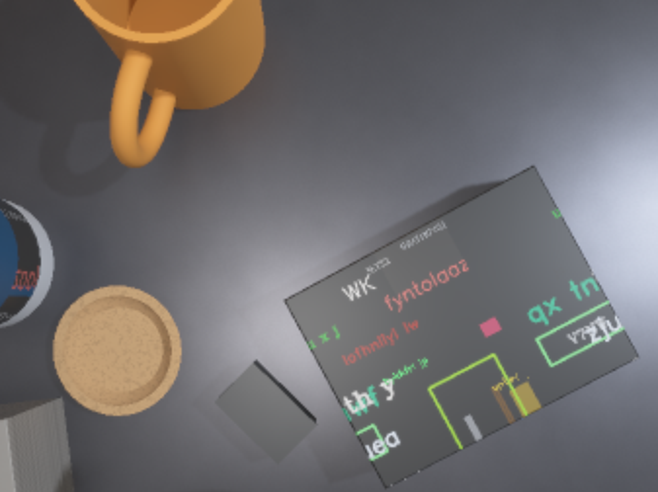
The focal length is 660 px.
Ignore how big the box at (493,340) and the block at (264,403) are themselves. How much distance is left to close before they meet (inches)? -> 0.5 inches
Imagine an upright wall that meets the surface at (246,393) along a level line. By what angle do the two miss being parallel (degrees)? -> 90 degrees
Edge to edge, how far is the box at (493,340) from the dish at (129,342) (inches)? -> 1.9 inches
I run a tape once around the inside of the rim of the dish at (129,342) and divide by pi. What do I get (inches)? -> 1.9 inches
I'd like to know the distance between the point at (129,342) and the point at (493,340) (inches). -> 6.2 inches
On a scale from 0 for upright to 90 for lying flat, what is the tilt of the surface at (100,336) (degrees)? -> 90 degrees
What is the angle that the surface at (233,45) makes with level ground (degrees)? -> 90 degrees
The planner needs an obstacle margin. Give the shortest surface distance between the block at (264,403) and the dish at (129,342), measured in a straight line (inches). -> 0.8 inches
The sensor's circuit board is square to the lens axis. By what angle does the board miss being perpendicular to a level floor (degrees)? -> 85 degrees
